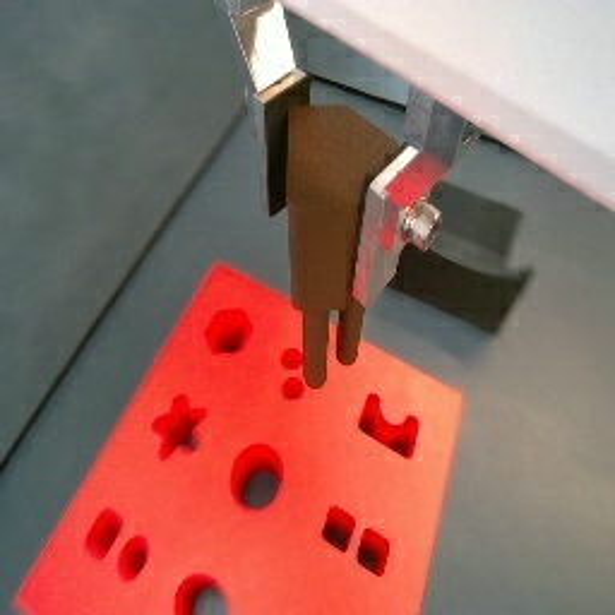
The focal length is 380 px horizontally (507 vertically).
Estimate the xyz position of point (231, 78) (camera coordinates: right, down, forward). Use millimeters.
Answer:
(-95, -242, 519)

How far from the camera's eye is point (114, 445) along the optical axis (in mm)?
272

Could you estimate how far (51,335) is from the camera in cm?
34.4

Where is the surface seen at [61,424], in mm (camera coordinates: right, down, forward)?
(-213, 76, 332)

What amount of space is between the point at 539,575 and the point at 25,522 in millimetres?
399

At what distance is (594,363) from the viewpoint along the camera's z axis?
0.36 metres

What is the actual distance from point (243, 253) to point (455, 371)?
0.775ft

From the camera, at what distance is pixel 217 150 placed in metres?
0.50

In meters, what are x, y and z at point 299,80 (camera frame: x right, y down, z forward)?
(0.000, -0.061, 0.132)

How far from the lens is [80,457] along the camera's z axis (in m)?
0.32

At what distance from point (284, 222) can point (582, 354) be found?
322 millimetres

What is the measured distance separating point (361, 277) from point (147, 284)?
331mm

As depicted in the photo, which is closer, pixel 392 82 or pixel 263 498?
pixel 263 498

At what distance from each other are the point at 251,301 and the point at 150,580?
0.558 feet

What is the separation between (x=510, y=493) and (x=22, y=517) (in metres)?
0.39

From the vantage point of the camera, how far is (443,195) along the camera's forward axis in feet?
1.36

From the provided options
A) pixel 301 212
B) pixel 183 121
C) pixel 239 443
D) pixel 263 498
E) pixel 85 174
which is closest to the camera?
pixel 301 212

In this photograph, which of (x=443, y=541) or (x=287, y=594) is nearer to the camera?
(x=287, y=594)

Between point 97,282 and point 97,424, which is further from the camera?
point 97,282

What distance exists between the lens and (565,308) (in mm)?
386

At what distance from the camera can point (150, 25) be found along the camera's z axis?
41.8cm

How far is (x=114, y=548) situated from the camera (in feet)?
0.80

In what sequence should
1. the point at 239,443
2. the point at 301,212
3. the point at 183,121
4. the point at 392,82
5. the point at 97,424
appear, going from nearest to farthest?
the point at 301,212 < the point at 239,443 < the point at 97,424 < the point at 183,121 < the point at 392,82
